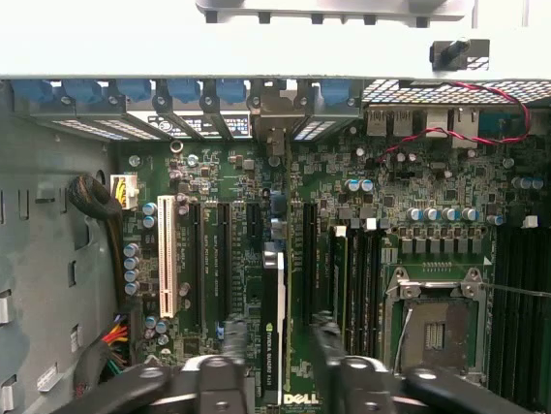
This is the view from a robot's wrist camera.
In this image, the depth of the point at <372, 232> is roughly 27 cm.
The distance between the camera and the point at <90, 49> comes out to 12 cm.
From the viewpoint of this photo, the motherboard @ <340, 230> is 26 cm away.
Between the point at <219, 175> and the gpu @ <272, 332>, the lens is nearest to the gpu @ <272, 332>.
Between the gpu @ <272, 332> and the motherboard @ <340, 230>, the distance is 9 cm.
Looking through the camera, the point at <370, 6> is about 29 cm away.
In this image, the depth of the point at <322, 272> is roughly 28 cm.
